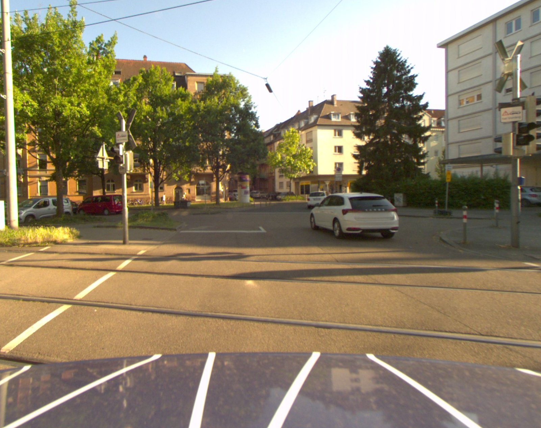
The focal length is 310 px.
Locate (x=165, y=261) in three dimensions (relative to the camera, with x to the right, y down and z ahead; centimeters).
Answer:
(-262, 117, 725)

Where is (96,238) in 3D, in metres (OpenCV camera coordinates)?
(-6.65, 0.95, 10.72)

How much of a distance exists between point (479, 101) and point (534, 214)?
21428mm

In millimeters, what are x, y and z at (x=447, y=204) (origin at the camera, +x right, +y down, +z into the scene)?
(12598, -825, 25868)

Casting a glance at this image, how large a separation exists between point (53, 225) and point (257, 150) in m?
18.1

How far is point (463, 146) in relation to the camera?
133 feet

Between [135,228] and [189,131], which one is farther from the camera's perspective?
[189,131]

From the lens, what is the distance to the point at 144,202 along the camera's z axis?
42046mm

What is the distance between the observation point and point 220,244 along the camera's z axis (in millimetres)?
10021

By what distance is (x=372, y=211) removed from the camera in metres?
9.46

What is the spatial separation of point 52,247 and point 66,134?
11.1m

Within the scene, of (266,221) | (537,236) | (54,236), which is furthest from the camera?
(266,221)

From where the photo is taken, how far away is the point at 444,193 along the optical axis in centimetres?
2538

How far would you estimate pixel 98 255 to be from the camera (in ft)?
25.4

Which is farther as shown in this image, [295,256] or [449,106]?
[449,106]

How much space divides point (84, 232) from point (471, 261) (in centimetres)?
1370

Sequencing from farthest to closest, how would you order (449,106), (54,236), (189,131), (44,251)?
(449,106), (189,131), (54,236), (44,251)

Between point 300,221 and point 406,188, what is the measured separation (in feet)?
43.4

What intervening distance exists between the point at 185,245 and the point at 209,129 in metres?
19.9

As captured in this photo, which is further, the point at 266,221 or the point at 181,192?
the point at 181,192

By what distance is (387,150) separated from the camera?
2887 cm

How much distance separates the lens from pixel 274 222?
1744 cm

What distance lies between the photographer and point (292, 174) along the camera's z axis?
51.3 metres
